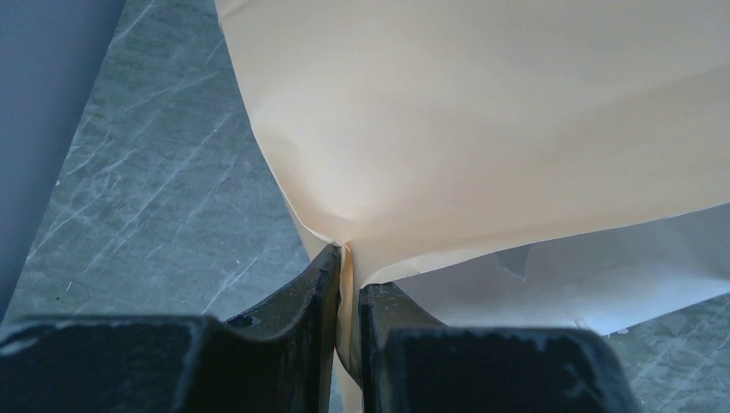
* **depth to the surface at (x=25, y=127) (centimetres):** 31.5
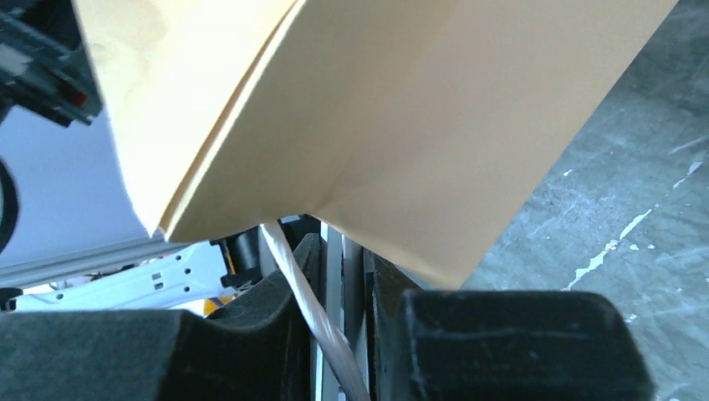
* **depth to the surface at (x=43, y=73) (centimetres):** 13.1
